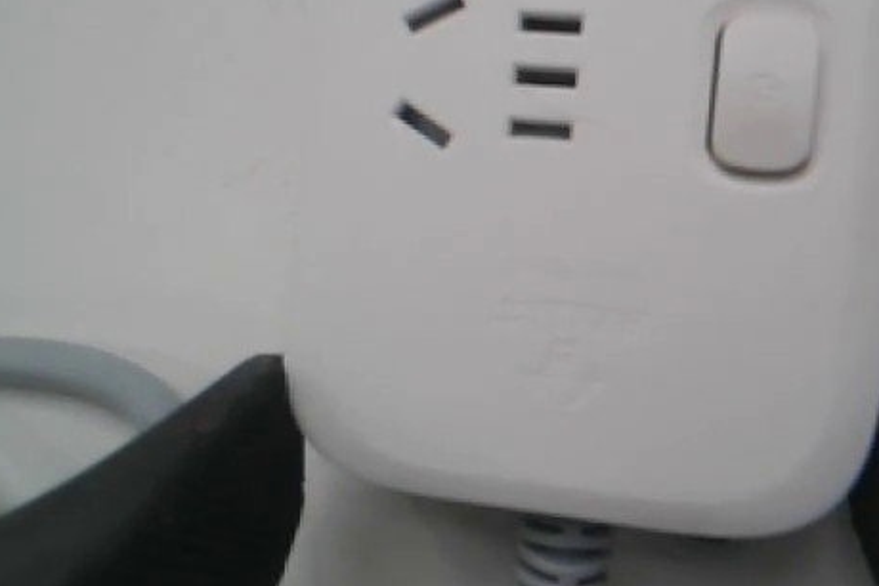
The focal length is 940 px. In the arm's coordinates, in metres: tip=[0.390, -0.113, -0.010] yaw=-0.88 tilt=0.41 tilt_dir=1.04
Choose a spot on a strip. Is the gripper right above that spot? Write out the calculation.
Strip: at (576, 254)
Going straight down, the gripper lands at: (585, 459)
Gap right in the image: about 0.002 m
Gap up in the image: about 0.027 m
Image right, in the arm's axes = (cos(yaw), sin(yaw)) = (cos(-0.88), sin(-0.88)) = (0.637, -0.771)
Image up, in the arm's axes = (-sin(yaw), cos(yaw)) = (0.771, 0.637)
Move = gap right * image right + gap up * image up = 0.002 * (0.637, -0.771) + 0.027 * (0.771, 0.637) = (0.022, 0.016) m
Goal = tip + move = (0.390, -0.113) + (0.022, 0.016) = (0.412, -0.097) m
Length of the move = sqrt(0.022^2 + 0.016^2) = 0.027 m
Lined up (within 0.02 m)? 0.027 >= 0.02, so no
